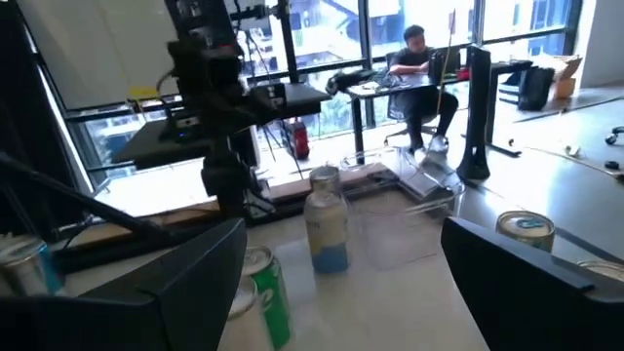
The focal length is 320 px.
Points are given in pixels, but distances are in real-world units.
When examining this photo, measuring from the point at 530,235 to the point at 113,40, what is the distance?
3.022 metres

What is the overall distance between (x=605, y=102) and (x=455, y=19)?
2336 mm

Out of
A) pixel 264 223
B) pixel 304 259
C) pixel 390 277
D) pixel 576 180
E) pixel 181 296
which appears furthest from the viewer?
pixel 576 180

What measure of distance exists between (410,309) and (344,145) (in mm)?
2958

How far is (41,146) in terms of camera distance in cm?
237.7

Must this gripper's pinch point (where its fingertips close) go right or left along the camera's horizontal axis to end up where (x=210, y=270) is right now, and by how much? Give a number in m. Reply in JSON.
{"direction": "left", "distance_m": 0.037}

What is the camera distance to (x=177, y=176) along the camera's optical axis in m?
3.087

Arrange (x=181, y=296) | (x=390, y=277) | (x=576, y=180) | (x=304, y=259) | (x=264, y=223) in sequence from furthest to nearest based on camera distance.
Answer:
(x=576, y=180)
(x=264, y=223)
(x=304, y=259)
(x=390, y=277)
(x=181, y=296)

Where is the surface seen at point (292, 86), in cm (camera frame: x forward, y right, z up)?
(159.1, -12.5, 45.4)

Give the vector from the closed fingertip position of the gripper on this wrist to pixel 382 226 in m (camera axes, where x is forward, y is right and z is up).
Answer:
(0.496, 0.115, -0.078)

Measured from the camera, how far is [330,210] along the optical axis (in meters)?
0.468

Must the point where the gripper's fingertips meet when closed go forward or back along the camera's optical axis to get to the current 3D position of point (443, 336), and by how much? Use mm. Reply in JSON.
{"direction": "forward", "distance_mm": 266}

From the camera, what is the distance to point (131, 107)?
9.067 feet

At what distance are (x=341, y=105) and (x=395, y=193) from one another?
277.5 centimetres

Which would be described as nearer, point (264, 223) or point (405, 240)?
point (405, 240)

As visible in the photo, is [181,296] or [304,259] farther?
[304,259]

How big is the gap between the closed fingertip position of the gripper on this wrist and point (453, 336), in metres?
0.349

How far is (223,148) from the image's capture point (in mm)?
622

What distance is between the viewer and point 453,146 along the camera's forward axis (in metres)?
3.238

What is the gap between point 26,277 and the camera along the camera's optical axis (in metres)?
0.406

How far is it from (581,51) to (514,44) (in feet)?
3.363

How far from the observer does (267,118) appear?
0.446m

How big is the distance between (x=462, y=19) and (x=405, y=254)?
4326mm

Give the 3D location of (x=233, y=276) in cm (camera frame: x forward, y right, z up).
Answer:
(9.4, -2.5, -3.0)

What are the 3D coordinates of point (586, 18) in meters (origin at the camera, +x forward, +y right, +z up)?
(4.283, 3.688, 2.170)

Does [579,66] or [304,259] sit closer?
[304,259]

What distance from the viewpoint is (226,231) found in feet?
0.301
